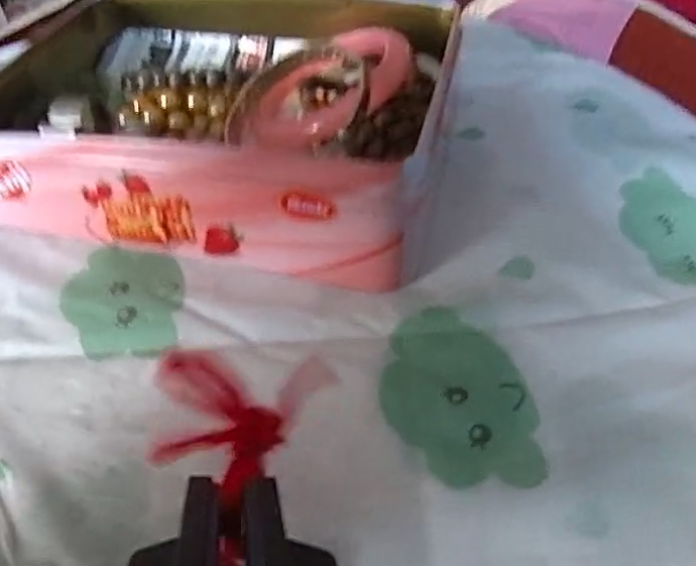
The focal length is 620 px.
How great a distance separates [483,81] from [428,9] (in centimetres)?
4.7

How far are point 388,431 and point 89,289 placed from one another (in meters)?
0.115

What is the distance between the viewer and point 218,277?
0.679 feet

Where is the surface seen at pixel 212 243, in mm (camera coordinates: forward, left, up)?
(208, 46, 14)

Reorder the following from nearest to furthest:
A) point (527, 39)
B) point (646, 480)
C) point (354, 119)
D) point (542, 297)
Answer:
point (646, 480), point (542, 297), point (354, 119), point (527, 39)

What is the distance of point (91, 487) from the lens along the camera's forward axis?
0.150m

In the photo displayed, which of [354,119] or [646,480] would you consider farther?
[354,119]

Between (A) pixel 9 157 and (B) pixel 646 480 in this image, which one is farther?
(A) pixel 9 157

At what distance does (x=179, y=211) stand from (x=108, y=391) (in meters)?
0.066

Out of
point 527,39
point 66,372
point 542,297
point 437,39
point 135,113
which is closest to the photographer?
point 66,372

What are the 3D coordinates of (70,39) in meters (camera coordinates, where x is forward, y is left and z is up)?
(0.287, 0.141, 0.133)

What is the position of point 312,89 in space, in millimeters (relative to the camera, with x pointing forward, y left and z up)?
(247, 13, 80)

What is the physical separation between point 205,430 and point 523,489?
0.088 meters

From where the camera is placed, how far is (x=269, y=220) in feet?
0.637

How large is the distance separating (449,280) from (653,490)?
9.5cm

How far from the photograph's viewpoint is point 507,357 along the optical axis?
0.181 metres

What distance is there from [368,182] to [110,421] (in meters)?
0.102

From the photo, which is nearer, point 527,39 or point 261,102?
point 261,102

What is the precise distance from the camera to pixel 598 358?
179mm

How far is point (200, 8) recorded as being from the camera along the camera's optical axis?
30.7cm

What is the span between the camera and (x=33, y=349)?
184 millimetres

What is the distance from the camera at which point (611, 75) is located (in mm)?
301

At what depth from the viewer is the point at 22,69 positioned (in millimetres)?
257
